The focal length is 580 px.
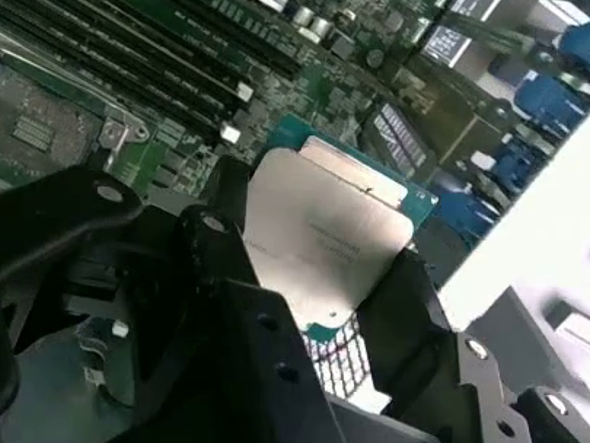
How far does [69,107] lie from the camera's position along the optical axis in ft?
0.959

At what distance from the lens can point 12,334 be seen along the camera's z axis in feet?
0.280

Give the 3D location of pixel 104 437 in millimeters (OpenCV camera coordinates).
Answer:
(-97, 110, 283)

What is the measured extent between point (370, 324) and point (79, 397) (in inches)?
8.35

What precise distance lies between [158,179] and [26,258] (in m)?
0.233

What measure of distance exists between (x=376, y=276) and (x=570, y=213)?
0.189ft

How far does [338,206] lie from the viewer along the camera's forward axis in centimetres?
14.1

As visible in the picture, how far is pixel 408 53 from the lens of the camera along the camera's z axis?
29.1cm

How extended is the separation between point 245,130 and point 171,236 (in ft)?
0.644

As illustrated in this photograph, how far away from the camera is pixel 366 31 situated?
0.939 ft

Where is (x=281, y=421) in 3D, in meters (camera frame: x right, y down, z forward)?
(-0.002, 0.024, 0.067)

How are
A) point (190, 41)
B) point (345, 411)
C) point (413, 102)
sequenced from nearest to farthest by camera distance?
point (345, 411) < point (413, 102) < point (190, 41)

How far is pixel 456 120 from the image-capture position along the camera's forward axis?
202mm

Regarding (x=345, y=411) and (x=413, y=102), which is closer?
(x=345, y=411)

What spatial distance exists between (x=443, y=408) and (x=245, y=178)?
0.224ft

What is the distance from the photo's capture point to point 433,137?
0.213 metres

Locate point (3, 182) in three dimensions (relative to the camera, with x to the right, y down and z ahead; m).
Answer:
(-0.158, -0.021, 0.308)

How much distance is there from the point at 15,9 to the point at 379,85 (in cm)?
17.9

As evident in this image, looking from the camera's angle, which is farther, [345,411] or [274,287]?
[274,287]

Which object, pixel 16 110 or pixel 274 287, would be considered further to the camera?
pixel 16 110

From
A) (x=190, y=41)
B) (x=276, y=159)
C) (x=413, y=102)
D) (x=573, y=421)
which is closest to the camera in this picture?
(x=573, y=421)

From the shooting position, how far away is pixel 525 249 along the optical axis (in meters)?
0.164

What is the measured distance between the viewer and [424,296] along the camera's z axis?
13.4 cm
